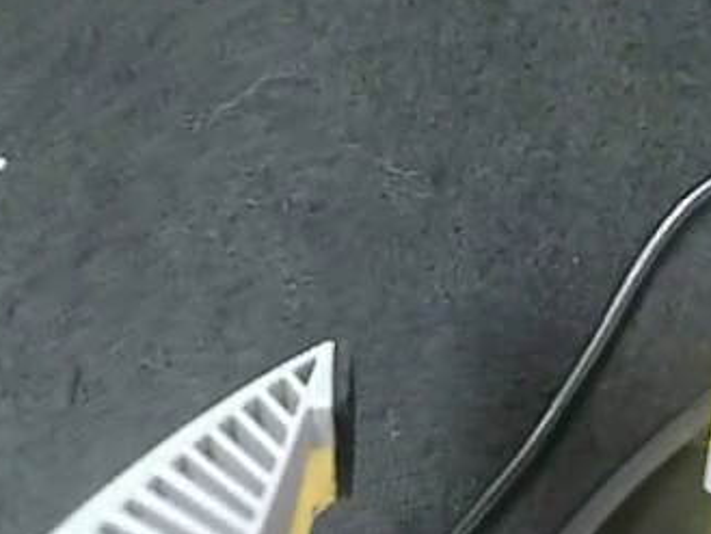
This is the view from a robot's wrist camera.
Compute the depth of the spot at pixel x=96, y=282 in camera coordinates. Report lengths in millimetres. 169 millimetres.
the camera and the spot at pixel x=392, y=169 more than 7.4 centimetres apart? Yes.
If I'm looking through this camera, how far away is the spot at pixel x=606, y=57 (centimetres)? 16.4 centimetres.
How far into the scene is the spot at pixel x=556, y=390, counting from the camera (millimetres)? 160 millimetres.
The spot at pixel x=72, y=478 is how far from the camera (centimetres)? 16.6 centimetres.
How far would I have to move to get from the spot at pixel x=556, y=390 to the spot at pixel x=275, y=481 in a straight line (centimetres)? 6.9 centimetres.
